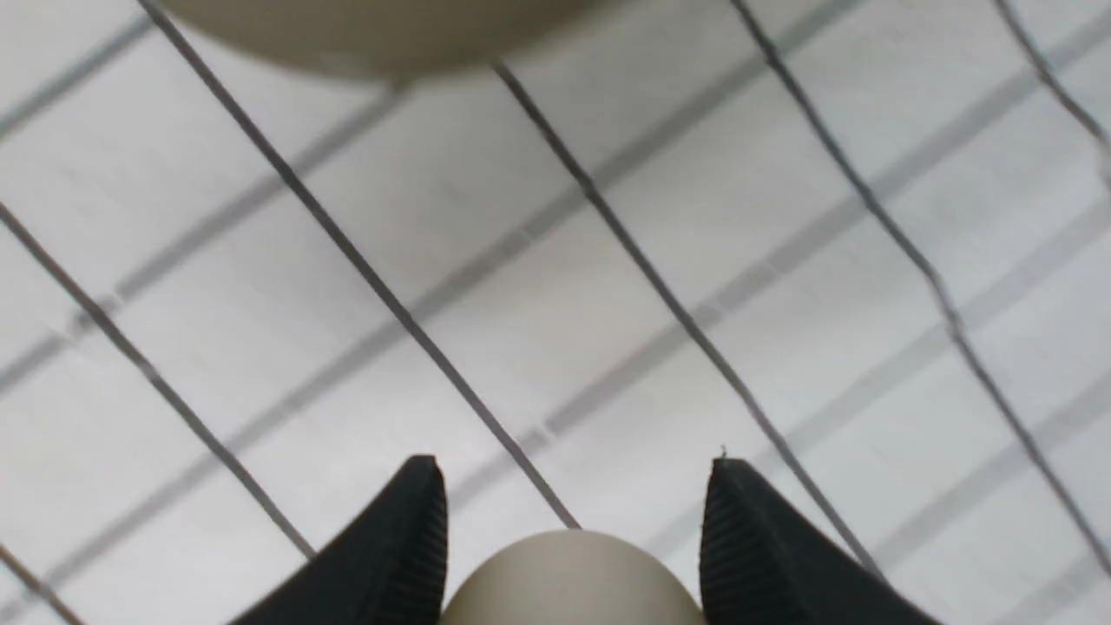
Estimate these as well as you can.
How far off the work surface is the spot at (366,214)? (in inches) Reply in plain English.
It's 0.0 inches up.
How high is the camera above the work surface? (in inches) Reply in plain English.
The camera is at 11.8 inches.
